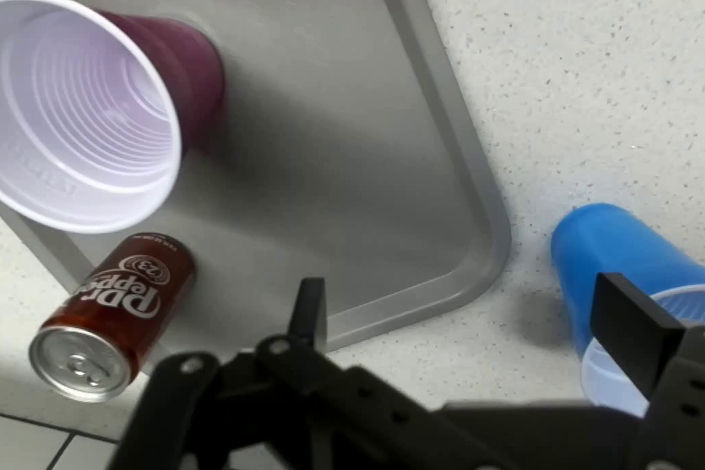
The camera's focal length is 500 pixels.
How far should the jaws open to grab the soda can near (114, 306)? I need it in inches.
2 inches
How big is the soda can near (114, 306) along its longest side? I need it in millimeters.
115 millimeters
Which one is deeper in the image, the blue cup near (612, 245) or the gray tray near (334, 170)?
The gray tray
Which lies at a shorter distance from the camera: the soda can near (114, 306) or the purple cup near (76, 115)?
The purple cup
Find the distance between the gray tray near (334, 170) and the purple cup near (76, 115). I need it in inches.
6 inches
